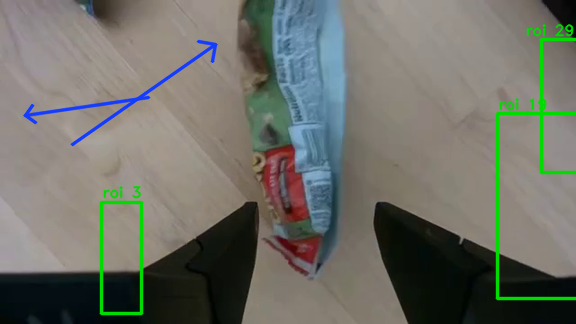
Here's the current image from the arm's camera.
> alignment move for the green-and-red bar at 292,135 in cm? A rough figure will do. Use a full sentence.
Relative to where the gripper currently aims, the green-and-red bar at 292,135 lies 1 cm to the left and 3 cm up.
